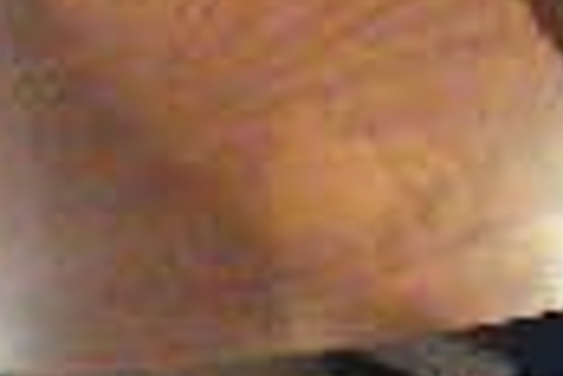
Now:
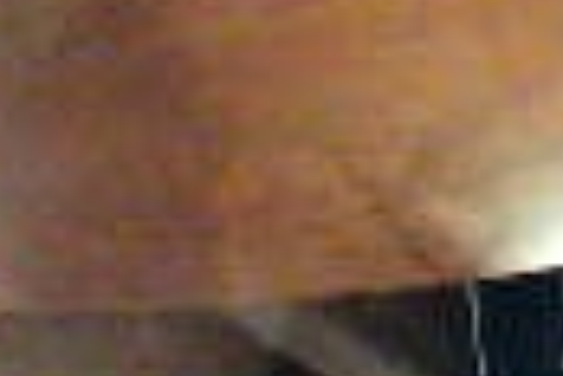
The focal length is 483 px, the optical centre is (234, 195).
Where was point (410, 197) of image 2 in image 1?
[380, 270]
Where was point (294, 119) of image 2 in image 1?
[270, 214]
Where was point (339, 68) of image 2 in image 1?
[300, 169]
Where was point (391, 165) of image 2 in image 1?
[358, 245]
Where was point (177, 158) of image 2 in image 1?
[181, 250]
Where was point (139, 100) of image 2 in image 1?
[141, 205]
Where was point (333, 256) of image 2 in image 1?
[323, 320]
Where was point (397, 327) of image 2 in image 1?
hidden
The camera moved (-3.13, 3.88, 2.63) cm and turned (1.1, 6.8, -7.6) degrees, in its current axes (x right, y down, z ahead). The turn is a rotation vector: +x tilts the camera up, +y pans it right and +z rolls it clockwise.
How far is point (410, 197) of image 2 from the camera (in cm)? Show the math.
In image 1: (380, 270)
Lens distortion: too large to triangulate
Estimated depth ≈ 16.6 cm
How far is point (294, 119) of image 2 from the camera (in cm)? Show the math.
In image 1: (270, 214)
Lens distortion: small
Corrected for the turn = (270, 214) rotated by (-1.1, -6.8, 7.6) degrees = (209, 224)
Shift in y = 224 - 119 = 105 px
Pixels from centre = 224 - 195 = 29 px
Depth = (focal length · move down - pixels from centre · move ahead) / shift = (483 · 3.88 - 29 · 2.63) / 105 = (1874.04 - 76.27) / 105 = 1797.77 / 105 = 17.1 cm
